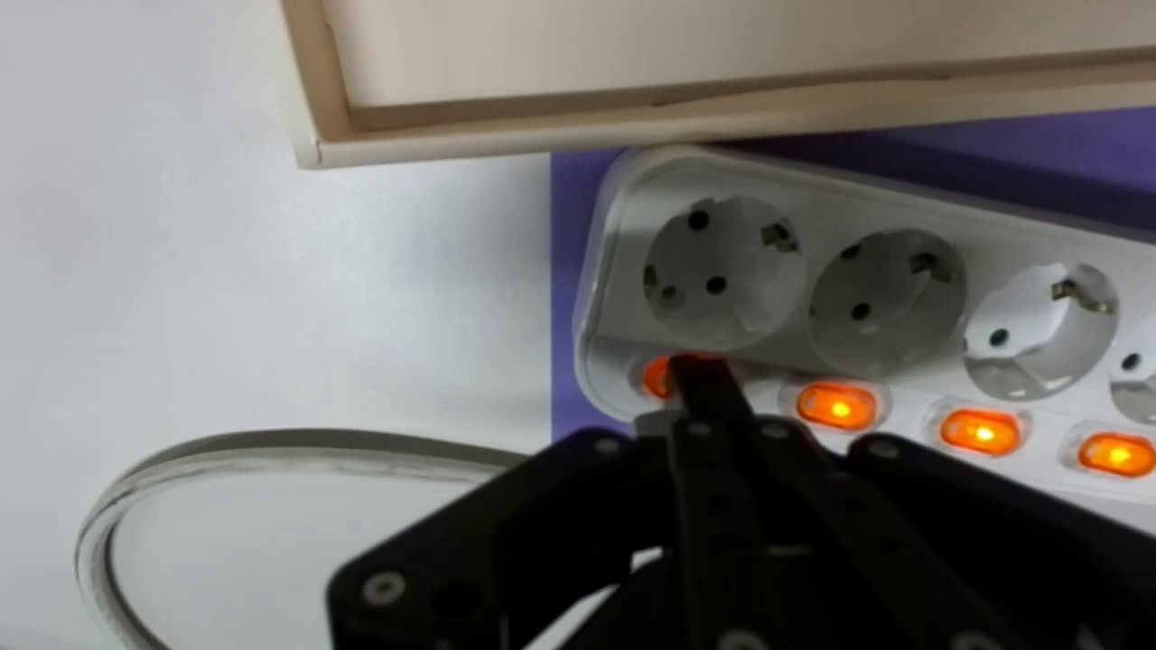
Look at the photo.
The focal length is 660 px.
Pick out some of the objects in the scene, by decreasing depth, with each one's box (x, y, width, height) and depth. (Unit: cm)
- white cable: [74, 429, 451, 221], 21.6 cm
- white power strip: [573, 146, 583, 357], 17.3 cm
- wooden tray: [271, 0, 885, 167], 17.2 cm

